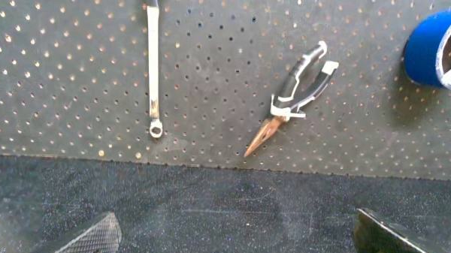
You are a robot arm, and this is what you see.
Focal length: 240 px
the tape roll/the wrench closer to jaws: the wrench
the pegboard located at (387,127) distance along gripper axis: 0.269 m
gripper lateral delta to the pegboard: 0.231 m to the right
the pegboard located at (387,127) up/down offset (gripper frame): 0.075 m down
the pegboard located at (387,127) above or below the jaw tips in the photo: above
